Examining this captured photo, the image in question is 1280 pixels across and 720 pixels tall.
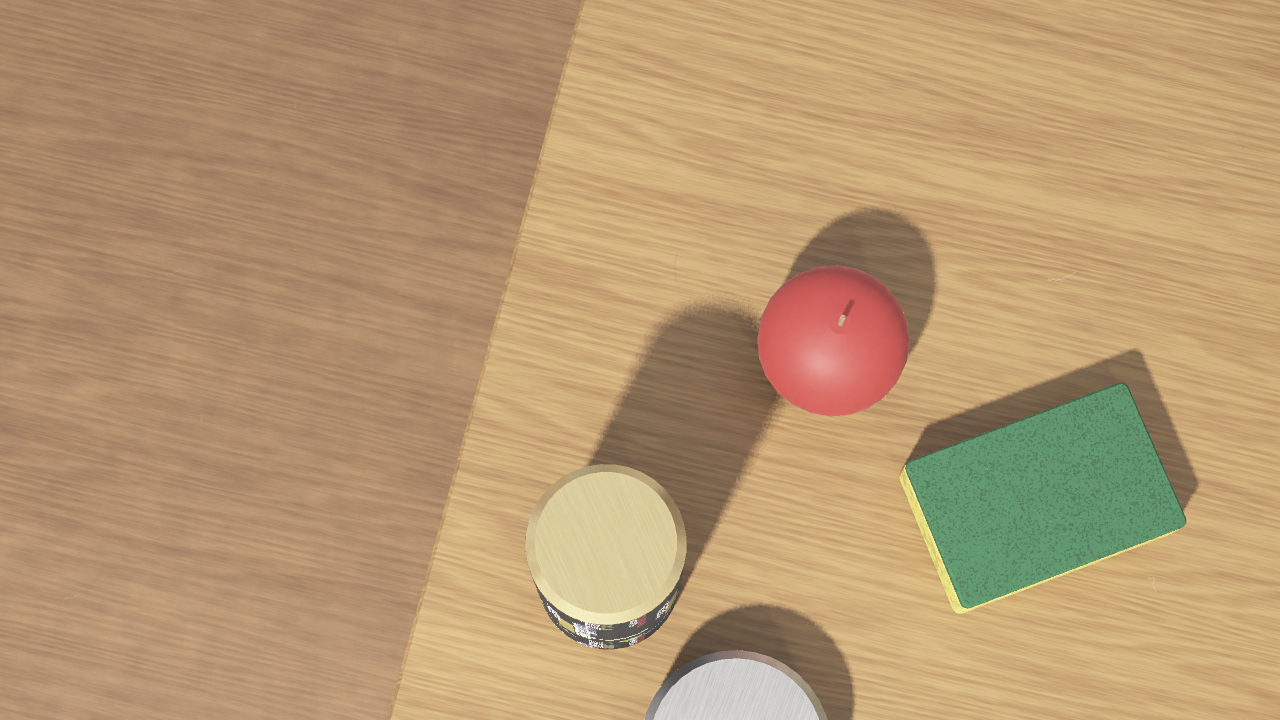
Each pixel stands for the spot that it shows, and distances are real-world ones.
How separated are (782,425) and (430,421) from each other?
2.936ft

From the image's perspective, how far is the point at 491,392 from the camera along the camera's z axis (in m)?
0.94

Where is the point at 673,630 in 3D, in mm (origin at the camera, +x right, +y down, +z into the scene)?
(16, 126, 914)

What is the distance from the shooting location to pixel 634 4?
0.99 meters

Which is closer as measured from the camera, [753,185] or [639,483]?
[639,483]

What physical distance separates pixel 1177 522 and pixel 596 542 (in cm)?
28.1

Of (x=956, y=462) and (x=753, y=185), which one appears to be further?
(x=753, y=185)

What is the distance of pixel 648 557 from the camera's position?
800 mm

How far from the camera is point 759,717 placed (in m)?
0.87

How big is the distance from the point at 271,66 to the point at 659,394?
1042mm

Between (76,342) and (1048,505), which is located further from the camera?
(76,342)

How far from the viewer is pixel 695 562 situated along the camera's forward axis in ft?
3.02

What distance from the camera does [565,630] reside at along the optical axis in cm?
88.2

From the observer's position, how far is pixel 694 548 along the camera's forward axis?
3.029ft

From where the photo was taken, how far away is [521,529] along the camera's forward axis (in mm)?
925

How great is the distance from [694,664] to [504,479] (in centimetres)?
13.0

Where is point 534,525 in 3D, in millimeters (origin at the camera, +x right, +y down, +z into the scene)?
(-43, 68, 804)
